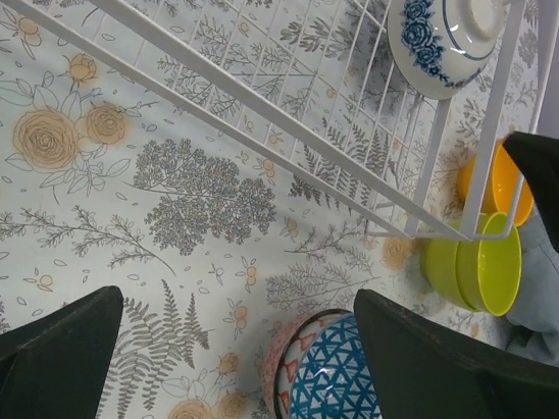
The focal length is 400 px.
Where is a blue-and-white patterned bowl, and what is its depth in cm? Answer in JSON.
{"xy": [443, 40], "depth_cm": 34.3}
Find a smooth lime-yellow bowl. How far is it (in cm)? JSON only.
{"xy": [488, 262], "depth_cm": 47.8}
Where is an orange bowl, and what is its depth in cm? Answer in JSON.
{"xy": [504, 172], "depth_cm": 51.7}
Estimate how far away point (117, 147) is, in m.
0.285
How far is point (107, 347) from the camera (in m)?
0.135
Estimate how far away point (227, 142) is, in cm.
33.4
